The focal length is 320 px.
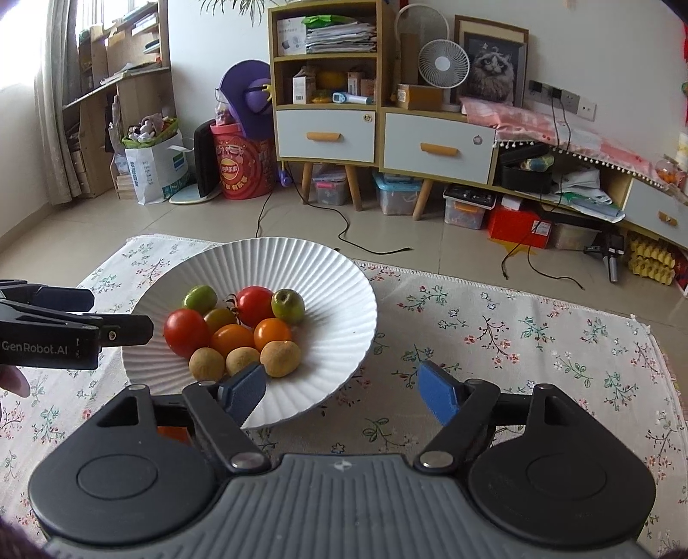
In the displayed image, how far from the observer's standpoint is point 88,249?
1074 mm

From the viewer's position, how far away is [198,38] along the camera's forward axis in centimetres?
104.9

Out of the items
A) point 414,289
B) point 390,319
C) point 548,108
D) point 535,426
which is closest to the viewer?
point 535,426

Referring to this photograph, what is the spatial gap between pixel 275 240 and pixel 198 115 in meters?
1.473

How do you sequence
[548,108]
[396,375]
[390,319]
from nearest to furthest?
[396,375]
[390,319]
[548,108]

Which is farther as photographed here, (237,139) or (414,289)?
(237,139)

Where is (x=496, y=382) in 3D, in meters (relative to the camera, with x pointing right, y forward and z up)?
(0.125, 0.229, -0.073)

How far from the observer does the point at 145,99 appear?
3.997 ft

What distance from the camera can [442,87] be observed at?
2.846 feet

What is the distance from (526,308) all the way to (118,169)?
1.881 metres

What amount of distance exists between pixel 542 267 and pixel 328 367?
97.2cm

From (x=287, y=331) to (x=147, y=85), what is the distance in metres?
1.755

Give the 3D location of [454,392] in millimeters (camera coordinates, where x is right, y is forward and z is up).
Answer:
(36, 95, -32)

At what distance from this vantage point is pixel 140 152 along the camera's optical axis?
1165mm

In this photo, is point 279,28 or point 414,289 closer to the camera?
point 414,289

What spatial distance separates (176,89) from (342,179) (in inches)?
43.25

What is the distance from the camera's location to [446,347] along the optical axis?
26.0 centimetres

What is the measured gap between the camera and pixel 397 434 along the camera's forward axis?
201 millimetres

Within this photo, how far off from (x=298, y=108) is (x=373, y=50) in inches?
12.68

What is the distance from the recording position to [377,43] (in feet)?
2.467

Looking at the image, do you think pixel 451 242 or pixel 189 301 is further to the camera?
pixel 451 242

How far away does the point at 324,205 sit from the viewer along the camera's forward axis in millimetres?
1208

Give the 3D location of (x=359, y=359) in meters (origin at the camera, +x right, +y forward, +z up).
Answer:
(0.011, 0.200, -0.042)
